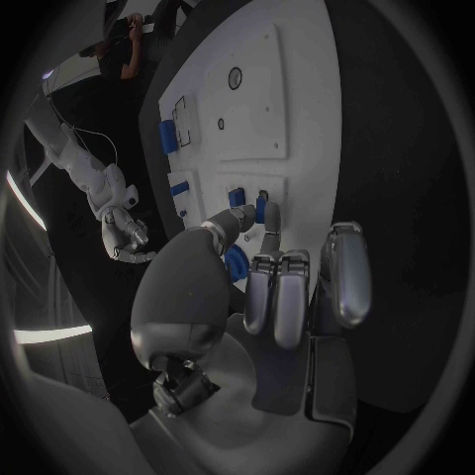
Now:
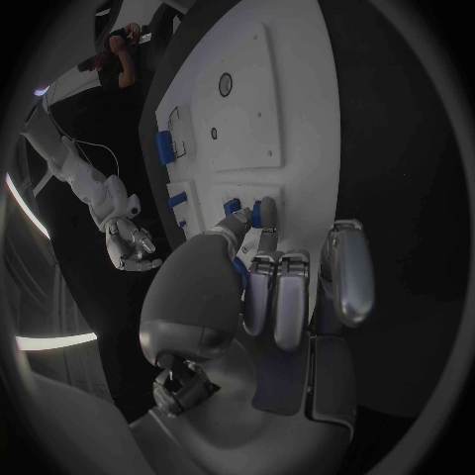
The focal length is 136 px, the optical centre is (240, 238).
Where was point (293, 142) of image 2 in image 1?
[298, 136]
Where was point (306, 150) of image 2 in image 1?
[310, 145]
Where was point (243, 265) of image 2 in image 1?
[245, 256]
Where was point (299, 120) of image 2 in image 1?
[304, 117]
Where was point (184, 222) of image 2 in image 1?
[185, 211]
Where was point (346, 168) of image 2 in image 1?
[346, 164]
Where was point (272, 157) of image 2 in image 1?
[278, 149]
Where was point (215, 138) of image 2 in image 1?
[221, 128]
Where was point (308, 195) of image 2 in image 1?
[310, 187]
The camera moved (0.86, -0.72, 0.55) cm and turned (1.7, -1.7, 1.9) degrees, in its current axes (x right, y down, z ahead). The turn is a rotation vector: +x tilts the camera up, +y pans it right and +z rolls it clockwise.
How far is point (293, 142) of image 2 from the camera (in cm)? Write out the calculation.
Same point in image 1: (298, 136)
Lens distortion: too large to triangulate
Depth by eye ≈ 9.9 cm
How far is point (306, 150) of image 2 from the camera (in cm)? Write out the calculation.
Same point in image 1: (310, 145)
Lens distortion: too large to triangulate
Depth by eye ≈ 9.5 cm
